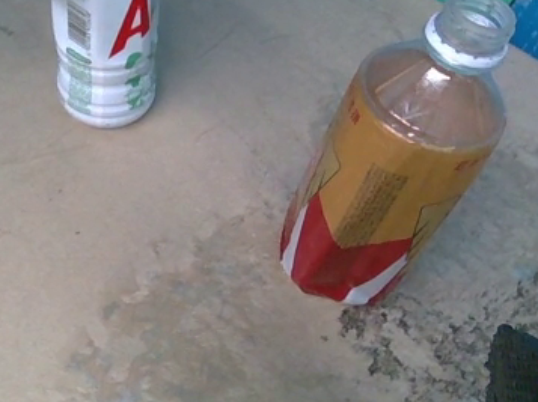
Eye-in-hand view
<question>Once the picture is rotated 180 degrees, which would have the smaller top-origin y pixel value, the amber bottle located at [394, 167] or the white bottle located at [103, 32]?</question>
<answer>The amber bottle.</answer>
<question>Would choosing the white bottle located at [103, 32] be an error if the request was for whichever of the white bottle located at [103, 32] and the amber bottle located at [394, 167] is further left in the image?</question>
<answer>No.</answer>
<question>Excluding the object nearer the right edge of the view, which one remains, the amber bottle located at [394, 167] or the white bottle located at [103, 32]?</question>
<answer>The white bottle.</answer>
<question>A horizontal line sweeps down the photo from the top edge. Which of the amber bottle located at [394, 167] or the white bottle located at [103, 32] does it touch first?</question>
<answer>The white bottle.</answer>
